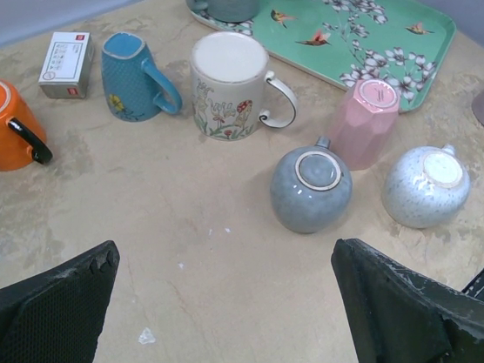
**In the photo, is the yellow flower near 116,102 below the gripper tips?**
No

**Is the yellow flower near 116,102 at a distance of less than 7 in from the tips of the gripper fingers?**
No

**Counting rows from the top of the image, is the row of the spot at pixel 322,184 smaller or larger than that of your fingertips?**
Smaller

